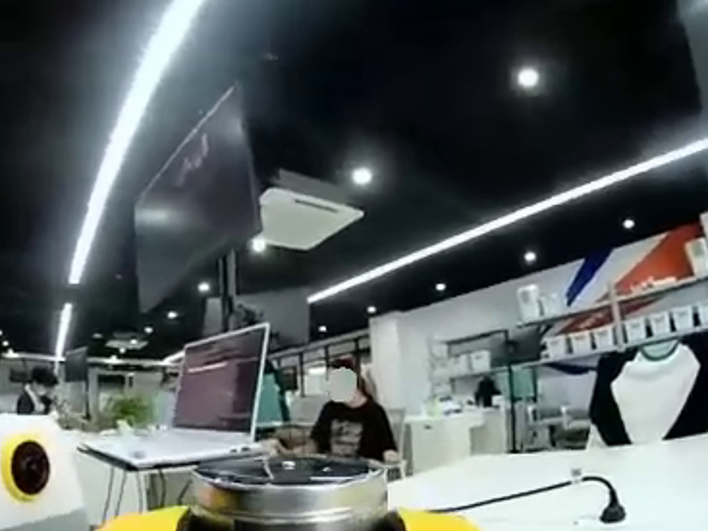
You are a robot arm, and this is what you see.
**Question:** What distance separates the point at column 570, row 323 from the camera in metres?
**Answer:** approximately 4.73 meters

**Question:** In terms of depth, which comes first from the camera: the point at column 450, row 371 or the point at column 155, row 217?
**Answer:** the point at column 155, row 217

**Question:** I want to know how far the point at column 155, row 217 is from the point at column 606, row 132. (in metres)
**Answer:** approximately 3.78 meters

